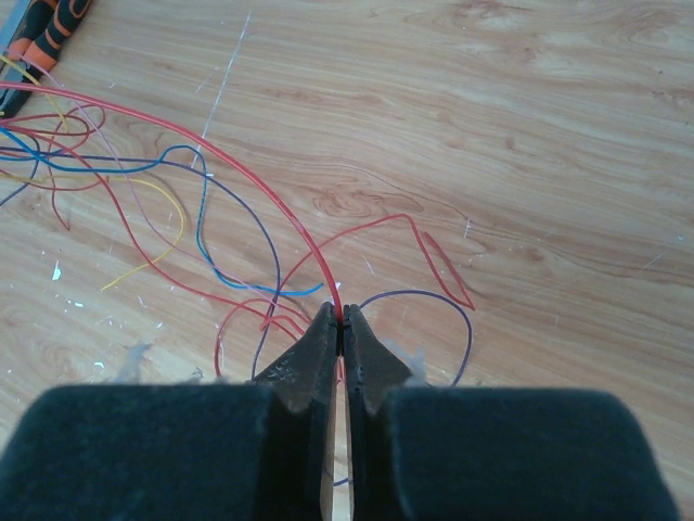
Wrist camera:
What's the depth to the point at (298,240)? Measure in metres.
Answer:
0.316
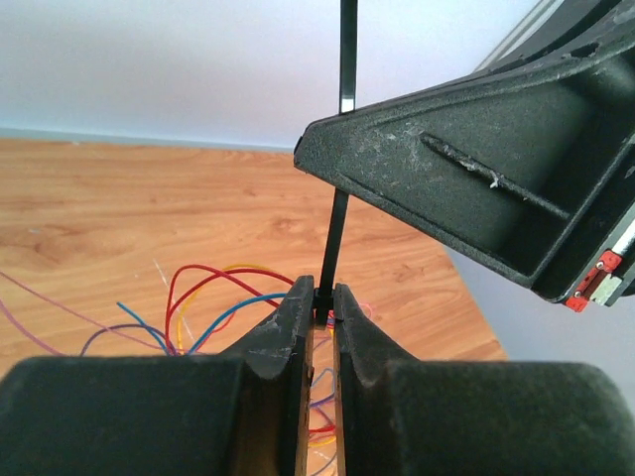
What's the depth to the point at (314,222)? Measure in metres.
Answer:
0.649
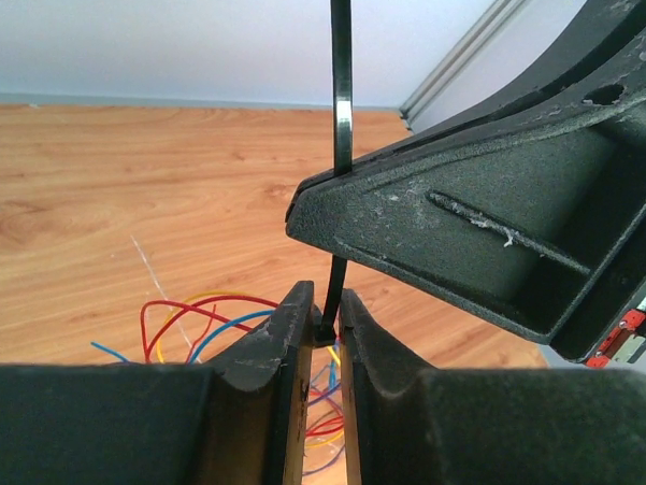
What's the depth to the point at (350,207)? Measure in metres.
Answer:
0.102
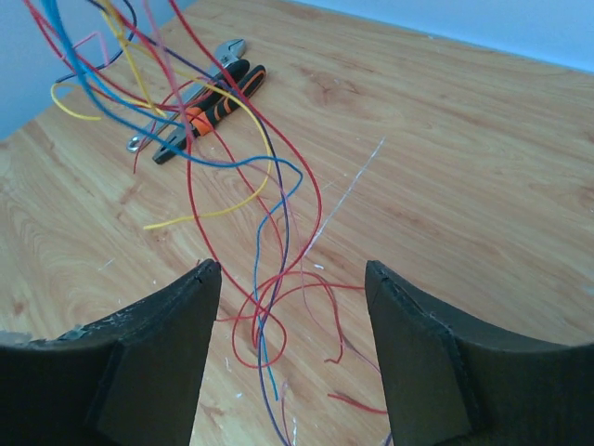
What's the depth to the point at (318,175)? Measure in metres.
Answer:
0.397
